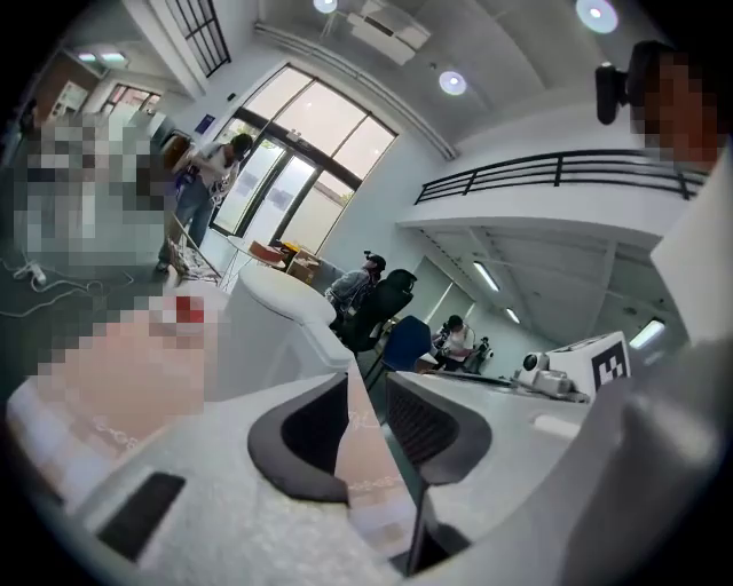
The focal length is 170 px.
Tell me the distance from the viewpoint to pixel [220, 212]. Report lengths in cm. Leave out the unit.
289.8
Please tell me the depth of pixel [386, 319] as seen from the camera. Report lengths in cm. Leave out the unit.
160.1
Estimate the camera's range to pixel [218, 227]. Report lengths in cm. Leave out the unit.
295.5
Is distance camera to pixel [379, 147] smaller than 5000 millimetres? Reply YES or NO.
YES
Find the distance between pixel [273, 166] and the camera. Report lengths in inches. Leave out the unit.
117.7
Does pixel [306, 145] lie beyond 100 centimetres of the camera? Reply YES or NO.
YES
